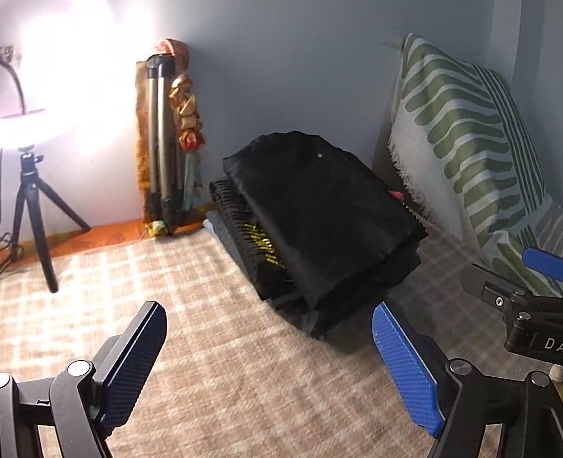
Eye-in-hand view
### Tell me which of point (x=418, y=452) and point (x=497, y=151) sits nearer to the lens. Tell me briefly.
Point (x=418, y=452), I think.

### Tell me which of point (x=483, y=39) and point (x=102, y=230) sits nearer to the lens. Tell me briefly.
Point (x=102, y=230), I think.

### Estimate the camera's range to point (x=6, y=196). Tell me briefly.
14.9 inches or so.

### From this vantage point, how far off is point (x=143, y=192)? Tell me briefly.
Point (x=143, y=192) sits about 19.6 inches away.

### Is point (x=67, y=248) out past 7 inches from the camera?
Yep.

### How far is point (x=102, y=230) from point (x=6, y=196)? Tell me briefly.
approx 8.0 inches

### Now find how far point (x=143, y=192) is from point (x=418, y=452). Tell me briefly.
They're about 21.6 inches apart.

